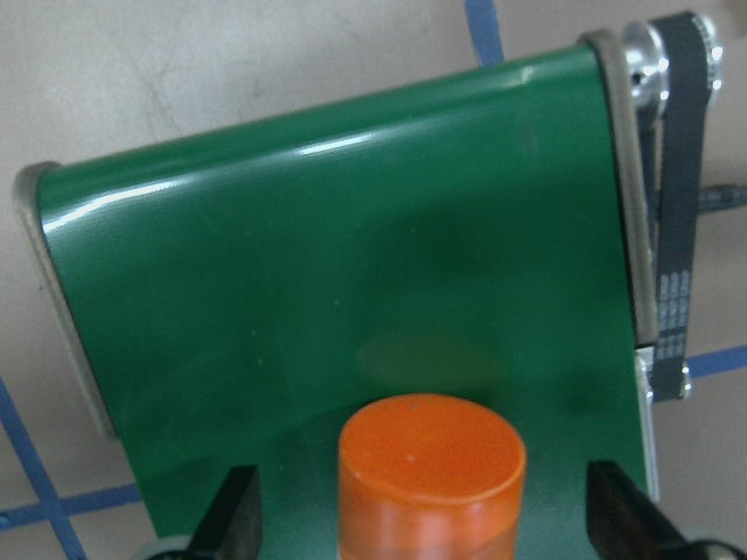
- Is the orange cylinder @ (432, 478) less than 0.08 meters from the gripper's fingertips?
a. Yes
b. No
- a. Yes
